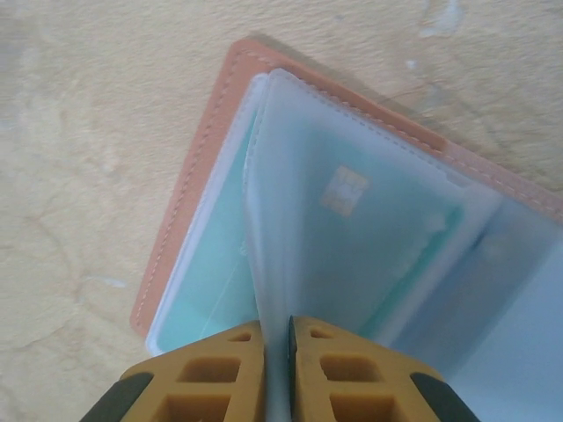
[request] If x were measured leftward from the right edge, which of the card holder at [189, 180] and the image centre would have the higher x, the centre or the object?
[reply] the object
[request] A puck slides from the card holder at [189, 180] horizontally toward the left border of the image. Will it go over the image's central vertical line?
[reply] no
